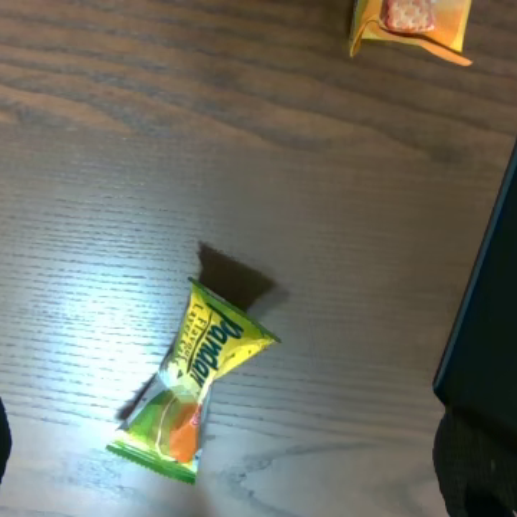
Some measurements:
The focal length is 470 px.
Q1. To avoid crossing, the arm entering from the image's left edge should take which object, the green packet at 220,338 or the orange-yellow packet at 434,33?
A1. the green packet

Q2. If the orange-yellow packet at 434,33 slid straight toward the gripper, which way would it move across this image, left or right?
A2. left

